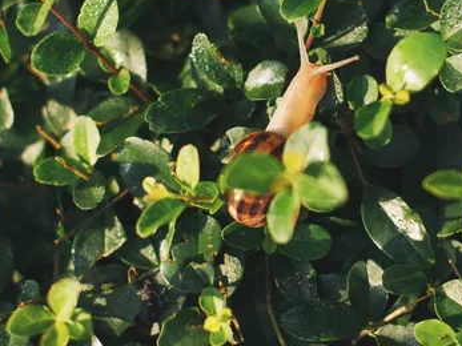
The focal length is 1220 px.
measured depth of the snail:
14.1 inches
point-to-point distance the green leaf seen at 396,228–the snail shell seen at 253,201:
1.7 inches
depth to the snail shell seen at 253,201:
13.2 inches
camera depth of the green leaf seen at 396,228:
13.8 inches
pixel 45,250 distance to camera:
15.2 inches
